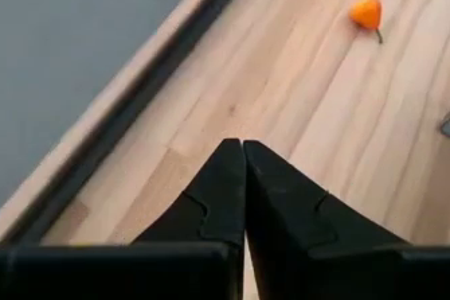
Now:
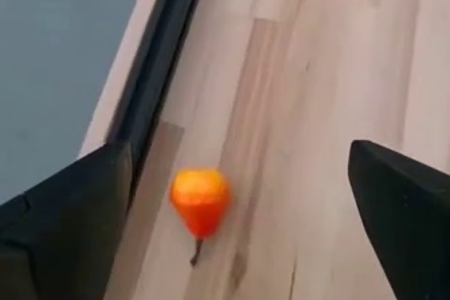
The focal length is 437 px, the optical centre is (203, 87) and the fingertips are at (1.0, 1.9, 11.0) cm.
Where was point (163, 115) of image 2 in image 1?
[78, 196]
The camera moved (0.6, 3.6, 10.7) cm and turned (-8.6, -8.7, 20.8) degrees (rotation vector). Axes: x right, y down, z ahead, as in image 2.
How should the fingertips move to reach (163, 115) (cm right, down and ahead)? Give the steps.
In image 1: (78, 196)
Lens distortion: small
With the camera's turn undone = (78, 196) rotated by (8.6, 8.7, -20.8) degrees = (181, 151)
Shift in y = 151 − 115 = 36 px
Pixels from centre = 151 − 87 = 64 px
Depth = (focal length × move down − pixels from centre × move ahead) / shift = (437 × 3.6 − 64 × 10.7) / 36 = (1573.2 − 684.8) / 36 = 888.4 / 36 = 24.7 cm
Right of the camera = (x − centre x) × depth / focal length = (163 − 203) × 24.7 / 437 = -2.3 cm
Down from the camera = (y − centre y) × depth / focal length = (115 − 87) × 24.7 / 437 = 1.6 cm
From the fingertips = (right, down, depth) − fingertips = (-2.3, 1.6, 24.7) − (1.0, 1.9, 11.0) = (-3.3, -0.3, 13.7) cm
Would the fingertips close on that exact spot? no
